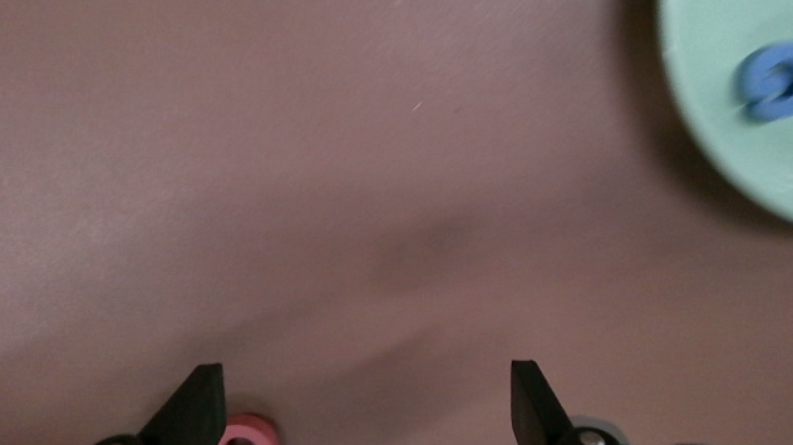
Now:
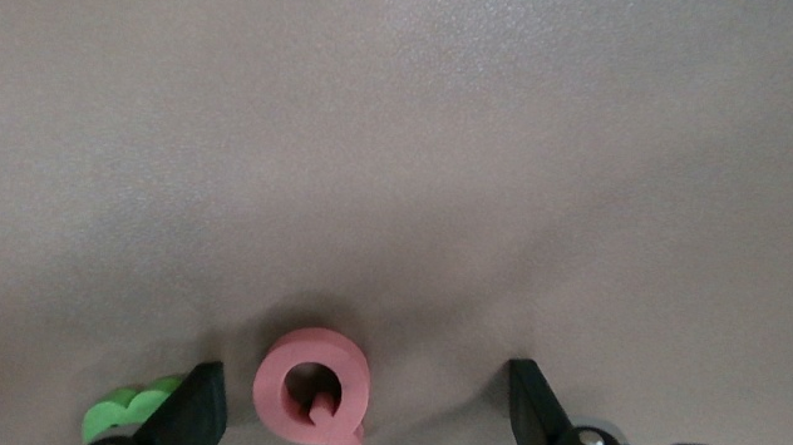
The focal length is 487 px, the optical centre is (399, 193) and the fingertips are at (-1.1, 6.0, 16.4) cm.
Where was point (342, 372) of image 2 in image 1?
[259, 444]
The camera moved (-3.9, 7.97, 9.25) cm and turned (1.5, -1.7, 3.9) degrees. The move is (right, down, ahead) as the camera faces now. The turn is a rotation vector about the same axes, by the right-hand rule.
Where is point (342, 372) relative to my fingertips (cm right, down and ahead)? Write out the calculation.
Same point in image 1: (259, 444)
Lens distortion: small
With the camera's turn undone = (259, 444) rotated by (-1.5, 1.7, -3.9) degrees = (291, 467)
Parallax in y = 467 − 372 = 95 px
Pixels from centre = 467 − 193 = 274 px
Depth = (focal length × move down − pixels from centre × move ahead) ÷ parallax = (487 × 7.97 − 274 × 9.25) ÷ 95 = (3881.39 − 2534.5) ÷ 95 = 1346.89 ÷ 95 = 14.2 cm
Right of the camera = (x − centre x) × depth ÷ focal length = (342 − 399) × 14.2 ÷ 487 = -1.7 cm
Down from the camera = (y − centre y) × depth ÷ focal length = (372 − 193) × 14.2 ÷ 487 = 5.2 cm
From the fingertips = (right, down, depth) − fingertips = (-1.7, 5.2, 14.2) − (-1.1, 6.0, 16.4) = (-0.6, -0.8, -2.2) cm
Between the fingers? yes
